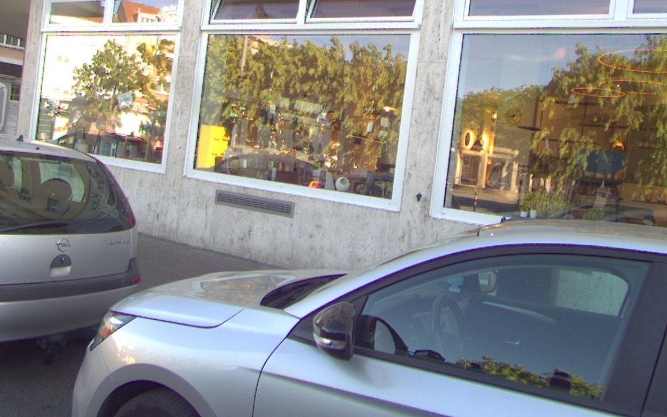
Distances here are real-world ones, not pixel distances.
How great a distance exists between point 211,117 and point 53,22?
3.83 m

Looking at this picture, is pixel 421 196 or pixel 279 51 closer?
pixel 421 196

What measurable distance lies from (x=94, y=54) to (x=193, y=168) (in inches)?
166

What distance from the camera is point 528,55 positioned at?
36.7 ft

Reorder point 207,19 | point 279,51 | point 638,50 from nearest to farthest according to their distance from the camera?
1. point 638,50
2. point 207,19
3. point 279,51

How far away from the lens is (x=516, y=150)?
1130cm

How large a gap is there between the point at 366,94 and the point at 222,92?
4.56 meters

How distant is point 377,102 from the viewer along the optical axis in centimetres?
1283

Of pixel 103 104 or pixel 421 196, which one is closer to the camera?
pixel 421 196

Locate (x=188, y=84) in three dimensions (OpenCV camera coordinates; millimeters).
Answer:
(-2014, -1654, 8158)

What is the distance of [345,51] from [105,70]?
5752mm

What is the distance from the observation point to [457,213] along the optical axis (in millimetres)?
6354

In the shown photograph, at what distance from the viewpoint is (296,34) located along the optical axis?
24.1ft

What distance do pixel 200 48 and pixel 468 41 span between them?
3.69 meters

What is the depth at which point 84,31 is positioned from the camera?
922 centimetres

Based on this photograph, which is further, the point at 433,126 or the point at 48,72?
the point at 48,72

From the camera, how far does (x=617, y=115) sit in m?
16.0

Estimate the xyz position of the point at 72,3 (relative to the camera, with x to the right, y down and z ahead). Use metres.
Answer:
(-4.25, -3.22, 9.48)

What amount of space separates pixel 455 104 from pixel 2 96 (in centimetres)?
2466

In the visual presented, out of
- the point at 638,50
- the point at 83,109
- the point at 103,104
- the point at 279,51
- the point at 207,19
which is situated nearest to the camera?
the point at 638,50

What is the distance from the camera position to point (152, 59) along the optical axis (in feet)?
50.4

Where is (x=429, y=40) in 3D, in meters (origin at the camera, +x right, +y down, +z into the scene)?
(1.04, -1.77, 6.42)

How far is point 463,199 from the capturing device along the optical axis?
7214mm
